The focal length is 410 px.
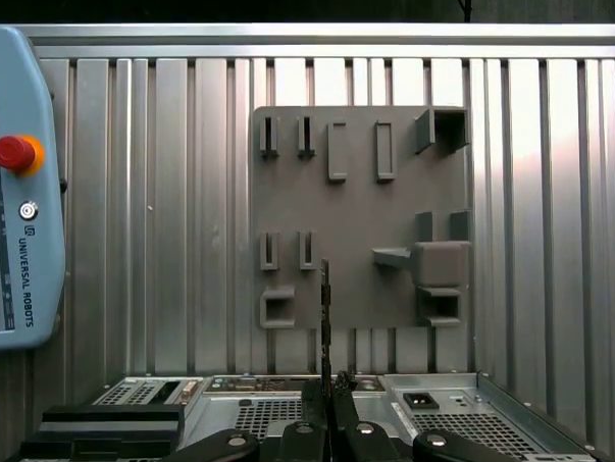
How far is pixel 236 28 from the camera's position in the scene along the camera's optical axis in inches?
15.75

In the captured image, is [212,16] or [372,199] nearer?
[372,199]

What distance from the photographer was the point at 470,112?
0.408 metres

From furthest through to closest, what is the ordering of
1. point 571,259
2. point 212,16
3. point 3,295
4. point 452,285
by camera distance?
point 212,16, point 571,259, point 3,295, point 452,285

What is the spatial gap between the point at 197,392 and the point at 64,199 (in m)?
0.227

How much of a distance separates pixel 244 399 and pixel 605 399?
356 millimetres

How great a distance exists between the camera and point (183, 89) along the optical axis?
15.66 inches

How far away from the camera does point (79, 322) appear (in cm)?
38.8

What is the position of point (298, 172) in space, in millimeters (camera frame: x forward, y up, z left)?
(393, 56, 9)

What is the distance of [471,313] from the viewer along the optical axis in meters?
0.402

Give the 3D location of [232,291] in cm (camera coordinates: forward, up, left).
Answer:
(39.3, -5.9, 7.4)

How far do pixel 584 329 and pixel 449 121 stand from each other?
24.8 centimetres

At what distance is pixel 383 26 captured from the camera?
40.7 cm

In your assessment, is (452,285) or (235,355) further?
(235,355)

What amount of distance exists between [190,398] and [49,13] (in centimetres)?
127.4

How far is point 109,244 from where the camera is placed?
39.1 cm

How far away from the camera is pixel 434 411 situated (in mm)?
339
